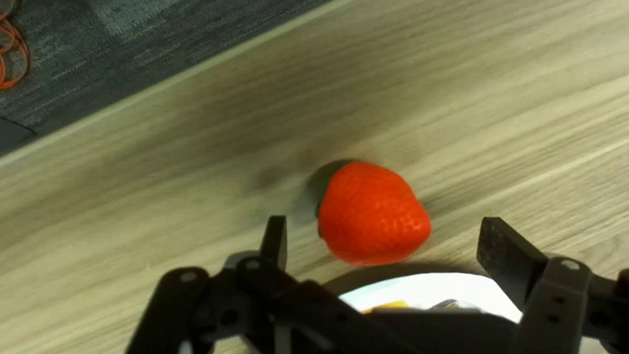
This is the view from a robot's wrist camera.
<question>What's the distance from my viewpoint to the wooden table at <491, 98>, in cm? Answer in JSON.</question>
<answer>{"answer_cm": 17.2}</answer>
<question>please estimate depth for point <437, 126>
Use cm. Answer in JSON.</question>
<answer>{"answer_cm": 17.4}</answer>
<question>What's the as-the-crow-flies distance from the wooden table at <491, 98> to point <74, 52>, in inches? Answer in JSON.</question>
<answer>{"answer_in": 50.4}</answer>
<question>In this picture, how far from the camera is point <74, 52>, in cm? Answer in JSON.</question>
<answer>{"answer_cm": 109.5}</answer>
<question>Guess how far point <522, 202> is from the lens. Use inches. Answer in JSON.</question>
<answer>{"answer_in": 8.3}</answer>
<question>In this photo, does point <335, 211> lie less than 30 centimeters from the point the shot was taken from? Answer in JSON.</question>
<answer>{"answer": true}</answer>
